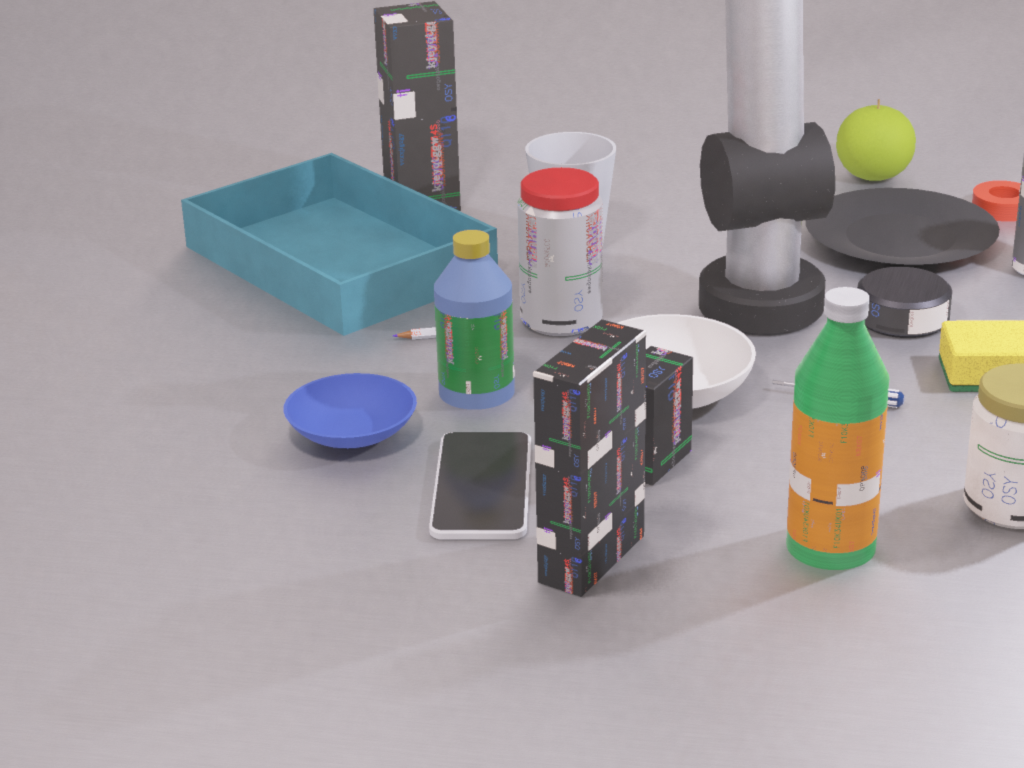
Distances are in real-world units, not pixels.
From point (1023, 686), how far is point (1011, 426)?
21.3 centimetres

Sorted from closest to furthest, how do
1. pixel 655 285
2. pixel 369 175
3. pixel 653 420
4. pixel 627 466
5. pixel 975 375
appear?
pixel 627 466 → pixel 653 420 → pixel 975 375 → pixel 655 285 → pixel 369 175

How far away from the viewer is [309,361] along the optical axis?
170.0 centimetres

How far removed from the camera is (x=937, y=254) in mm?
1853

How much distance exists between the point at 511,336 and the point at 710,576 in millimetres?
320

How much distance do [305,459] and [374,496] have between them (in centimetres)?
8.4

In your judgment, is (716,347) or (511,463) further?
(716,347)

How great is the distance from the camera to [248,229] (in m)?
1.96

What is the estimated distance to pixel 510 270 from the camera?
1.86 meters

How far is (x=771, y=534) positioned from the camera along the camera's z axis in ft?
4.70

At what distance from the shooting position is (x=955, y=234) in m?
1.90

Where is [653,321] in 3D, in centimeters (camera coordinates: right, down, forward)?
(12.5, -5.5, 167.9)

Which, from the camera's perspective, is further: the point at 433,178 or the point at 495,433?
the point at 433,178

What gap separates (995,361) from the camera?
1.61 meters

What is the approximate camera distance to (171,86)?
235.9cm

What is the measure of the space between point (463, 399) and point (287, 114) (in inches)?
30.03

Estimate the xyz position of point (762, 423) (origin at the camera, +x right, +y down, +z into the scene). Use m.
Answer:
(0.208, 0.033, 1.582)
